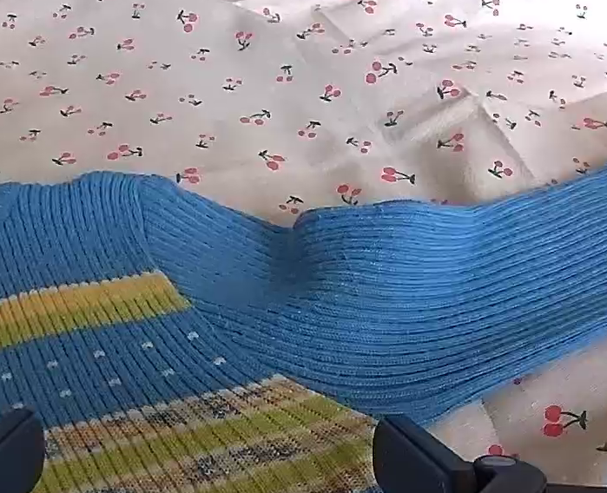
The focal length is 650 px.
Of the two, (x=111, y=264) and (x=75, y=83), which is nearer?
(x=111, y=264)

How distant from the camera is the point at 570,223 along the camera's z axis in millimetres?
286

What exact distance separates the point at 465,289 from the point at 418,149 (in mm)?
105

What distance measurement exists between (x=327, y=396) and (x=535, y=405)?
8.4cm

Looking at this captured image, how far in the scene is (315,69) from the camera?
382mm

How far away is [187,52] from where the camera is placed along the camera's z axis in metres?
0.41

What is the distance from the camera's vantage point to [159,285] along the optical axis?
0.842 feet

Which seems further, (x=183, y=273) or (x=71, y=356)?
(x=183, y=273)

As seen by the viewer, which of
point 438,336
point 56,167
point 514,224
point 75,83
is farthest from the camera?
point 75,83

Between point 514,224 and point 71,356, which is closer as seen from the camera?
point 71,356

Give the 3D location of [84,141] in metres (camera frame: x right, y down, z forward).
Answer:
(-0.119, -0.059, 0.340)

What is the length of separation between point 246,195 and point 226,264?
0.05 m

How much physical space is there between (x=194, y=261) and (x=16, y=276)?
0.08 m

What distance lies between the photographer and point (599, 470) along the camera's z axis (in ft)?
0.66

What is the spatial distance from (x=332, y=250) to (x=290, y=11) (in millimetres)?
288

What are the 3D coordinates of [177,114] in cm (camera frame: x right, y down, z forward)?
(-7.1, -7.6, 36.1)

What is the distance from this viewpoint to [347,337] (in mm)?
239

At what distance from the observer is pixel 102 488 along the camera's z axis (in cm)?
19.4

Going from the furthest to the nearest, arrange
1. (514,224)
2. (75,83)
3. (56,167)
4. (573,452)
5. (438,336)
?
(75,83) → (56,167) → (514,224) → (438,336) → (573,452)

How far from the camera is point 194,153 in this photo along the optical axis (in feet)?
1.10

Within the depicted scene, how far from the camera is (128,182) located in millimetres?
293

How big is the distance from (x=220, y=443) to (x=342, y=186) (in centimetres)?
16.1

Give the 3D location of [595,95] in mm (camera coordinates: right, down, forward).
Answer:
(195, -99, 390)
